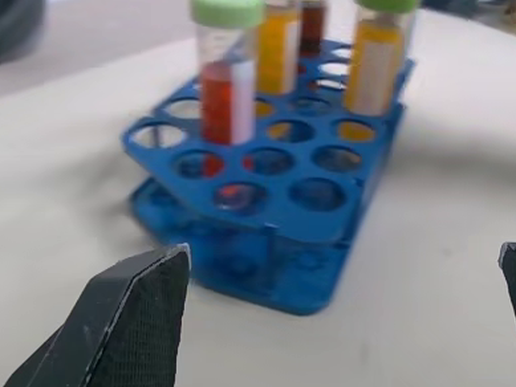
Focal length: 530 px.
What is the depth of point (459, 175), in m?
0.356
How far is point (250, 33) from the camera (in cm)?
25.0
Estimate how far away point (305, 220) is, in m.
0.233
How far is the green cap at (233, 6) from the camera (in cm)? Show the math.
Real size ≈ 3.4 cm
Edges: (190, 6), (263, 6)
Size in the image = 263 - 190 = 73 px
Distance from the camera = focal length · real size / size in the image = 530 · 3.4 / 73 = 24.7 cm
